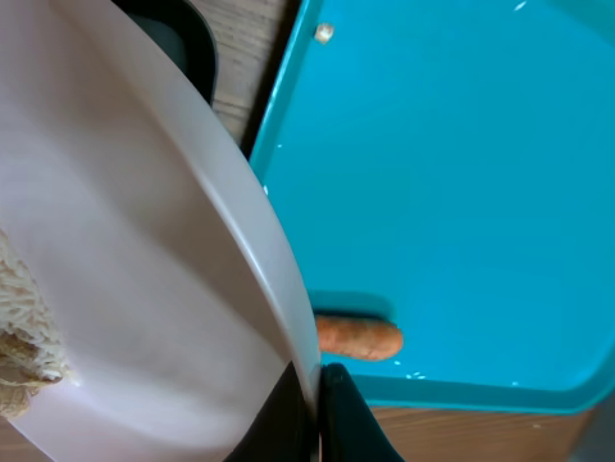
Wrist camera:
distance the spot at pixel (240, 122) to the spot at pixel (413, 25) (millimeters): 105
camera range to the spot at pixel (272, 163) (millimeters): 227
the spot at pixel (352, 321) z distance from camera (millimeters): 267
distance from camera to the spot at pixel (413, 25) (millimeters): 219
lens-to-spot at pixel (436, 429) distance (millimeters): 373
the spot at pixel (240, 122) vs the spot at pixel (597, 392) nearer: spot at pixel (240, 122)
